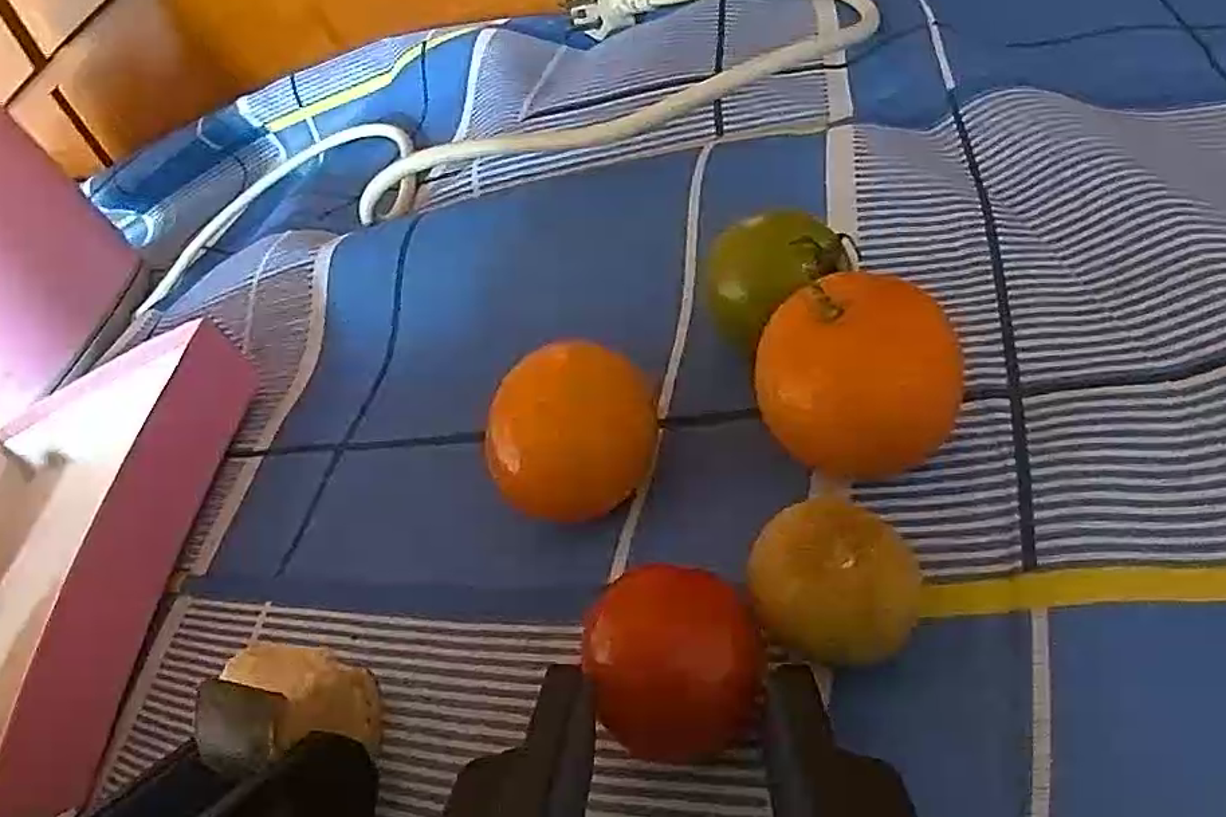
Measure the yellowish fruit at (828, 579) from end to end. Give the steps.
True size ≈ 2.8 cm
Edges: (755, 543), (915, 623)
Size in the image = √((915 − 755)² + (623 − 543)²) = 179 px
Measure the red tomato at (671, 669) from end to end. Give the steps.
True size ≈ 3.0 cm
Edges: (666, 761), (678, 566)
Size in the image = √((678 − 666)² + (761 − 566)²) = 195 px
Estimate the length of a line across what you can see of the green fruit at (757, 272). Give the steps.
True size ≈ 3.1 cm
Edges: (711, 314), (818, 219)
Size in the image = √((818 − 711)² + (314 − 219)²) = 143 px
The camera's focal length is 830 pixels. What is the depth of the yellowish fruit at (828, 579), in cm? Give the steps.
Depth = focal length × true size / size in the image = 830 × 2.8 / 179 = 13.0 cm
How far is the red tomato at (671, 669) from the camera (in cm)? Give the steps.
Depth = focal length × true size / size in the image = 830 × 3.0 / 195 = 12.8 cm
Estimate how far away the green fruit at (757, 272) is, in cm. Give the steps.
Depth = focal length × true size / size in the image = 830 × 3.1 / 143 = 18.0 cm
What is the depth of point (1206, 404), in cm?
13.5
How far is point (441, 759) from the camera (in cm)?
14.4
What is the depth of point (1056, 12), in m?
0.238
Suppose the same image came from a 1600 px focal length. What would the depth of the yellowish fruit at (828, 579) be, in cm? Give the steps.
Depth = focal length × true size / size in the image = 1600 × 2.8 / 179 = 25.0 cm
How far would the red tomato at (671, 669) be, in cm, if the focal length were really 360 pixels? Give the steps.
Depth = focal length × true size / size in the image = 360 × 3.0 / 195 = 5.5 cm
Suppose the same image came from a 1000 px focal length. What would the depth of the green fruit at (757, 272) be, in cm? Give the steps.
Depth = focal length × true size / size in the image = 1000 × 3.1 / 143 = 21.7 cm
